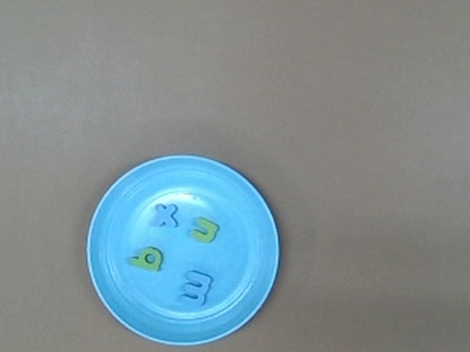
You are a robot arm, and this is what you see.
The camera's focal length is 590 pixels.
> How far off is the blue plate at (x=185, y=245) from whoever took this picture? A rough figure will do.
~63cm
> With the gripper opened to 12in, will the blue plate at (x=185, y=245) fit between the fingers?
yes
